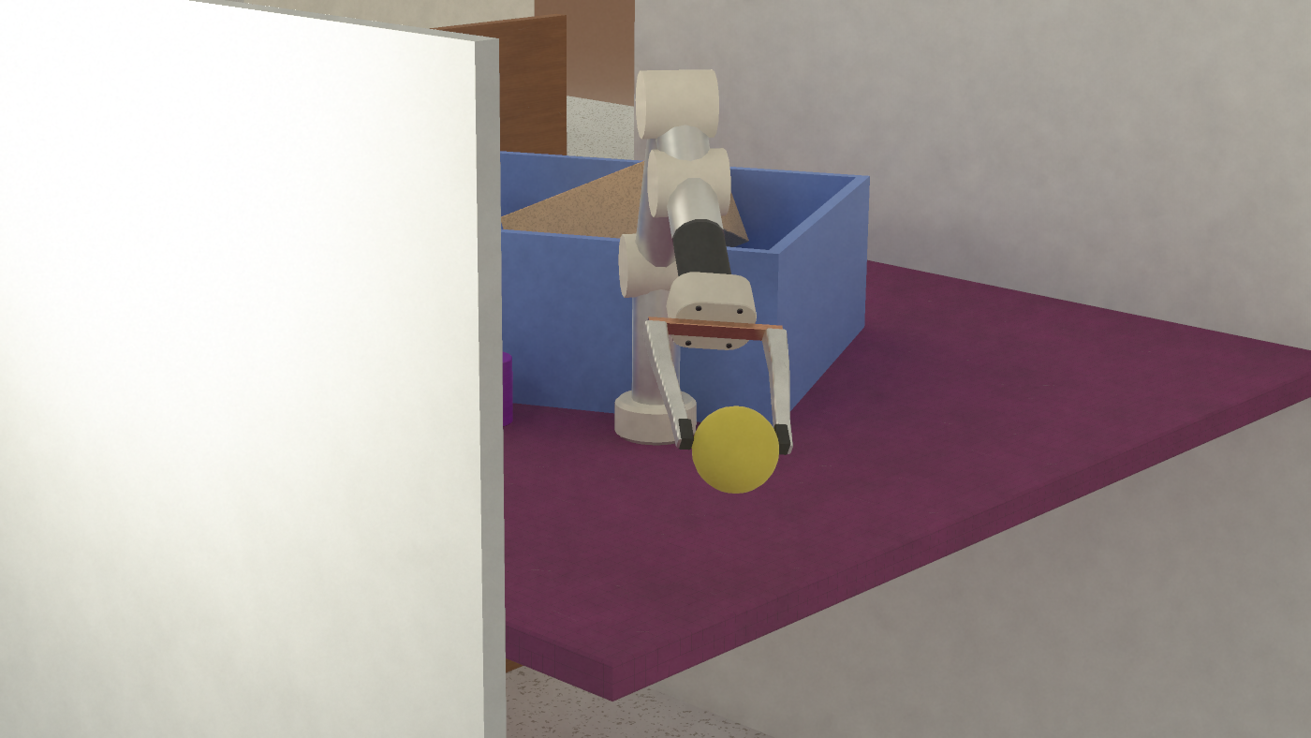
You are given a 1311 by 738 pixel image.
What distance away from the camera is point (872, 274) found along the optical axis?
2678 mm

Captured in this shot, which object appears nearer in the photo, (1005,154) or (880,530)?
(880,530)

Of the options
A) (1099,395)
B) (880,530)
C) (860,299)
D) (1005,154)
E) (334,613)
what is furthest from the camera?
(1005,154)

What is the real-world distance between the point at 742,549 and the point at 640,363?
1.007 ft

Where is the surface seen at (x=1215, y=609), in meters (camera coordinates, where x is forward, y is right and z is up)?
(2.509, 0.639, -0.274)

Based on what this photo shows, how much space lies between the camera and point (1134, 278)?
2496mm

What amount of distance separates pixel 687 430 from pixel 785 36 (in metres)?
1.206

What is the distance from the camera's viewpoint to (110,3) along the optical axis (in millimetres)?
1575

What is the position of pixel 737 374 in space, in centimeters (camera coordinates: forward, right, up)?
(207.1, 7.7, -0.5)

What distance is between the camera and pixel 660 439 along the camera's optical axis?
202.0 cm

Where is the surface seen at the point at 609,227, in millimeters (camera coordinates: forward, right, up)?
(2247, -47, 145)

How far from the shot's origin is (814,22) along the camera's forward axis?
107.79 inches

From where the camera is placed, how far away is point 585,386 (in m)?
2.122

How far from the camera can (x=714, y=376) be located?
81.82 inches

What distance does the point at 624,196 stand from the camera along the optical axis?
88.38 inches

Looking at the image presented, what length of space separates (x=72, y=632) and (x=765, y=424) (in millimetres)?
598

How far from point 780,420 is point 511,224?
646 millimetres

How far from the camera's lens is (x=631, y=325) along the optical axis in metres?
2.090

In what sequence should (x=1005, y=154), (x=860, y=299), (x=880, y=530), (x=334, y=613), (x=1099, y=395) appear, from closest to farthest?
(x=334, y=613)
(x=880, y=530)
(x=1099, y=395)
(x=860, y=299)
(x=1005, y=154)

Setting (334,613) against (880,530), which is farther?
(880,530)

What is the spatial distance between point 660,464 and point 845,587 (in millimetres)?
290

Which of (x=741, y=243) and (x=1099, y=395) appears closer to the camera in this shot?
(x=1099, y=395)

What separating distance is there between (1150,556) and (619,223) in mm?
778
